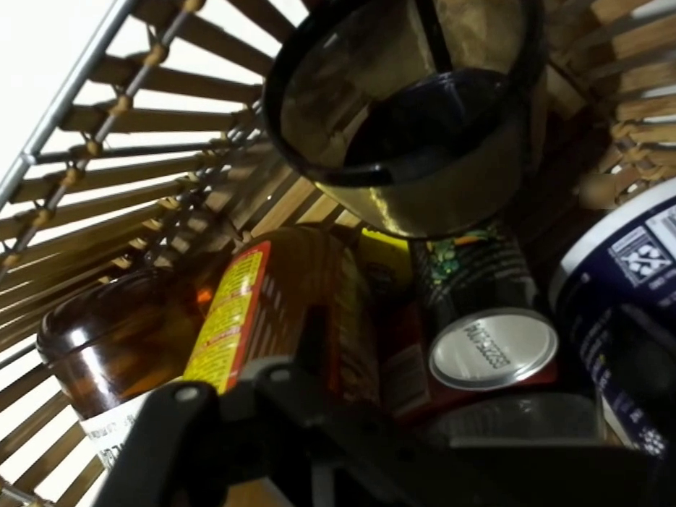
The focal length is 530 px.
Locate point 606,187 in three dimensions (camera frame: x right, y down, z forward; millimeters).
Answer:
(122, -30, 233)

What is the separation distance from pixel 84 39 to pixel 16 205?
3.88 inches

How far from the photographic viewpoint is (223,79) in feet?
0.607

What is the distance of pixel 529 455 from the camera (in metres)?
0.090

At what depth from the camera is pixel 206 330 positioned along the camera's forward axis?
0.206m

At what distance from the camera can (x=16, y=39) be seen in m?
0.232

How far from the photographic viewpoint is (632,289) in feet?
0.526

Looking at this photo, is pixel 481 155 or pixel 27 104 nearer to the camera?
pixel 481 155

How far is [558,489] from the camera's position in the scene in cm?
8.2

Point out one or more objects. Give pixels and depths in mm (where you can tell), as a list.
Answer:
- amber bottle (290,304): 202 mm
- black-rimmed mesh cup (405,168)
- black tin (474,287): 176 mm

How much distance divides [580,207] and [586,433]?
4.14 inches

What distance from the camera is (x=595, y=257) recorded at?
17.3 centimetres

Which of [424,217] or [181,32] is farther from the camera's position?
[424,217]

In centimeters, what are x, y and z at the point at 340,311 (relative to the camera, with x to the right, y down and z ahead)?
(0.1, 2.3, 21.0)

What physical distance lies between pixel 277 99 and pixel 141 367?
12.3cm

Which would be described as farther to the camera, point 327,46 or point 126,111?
point 327,46

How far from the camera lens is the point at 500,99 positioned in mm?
145
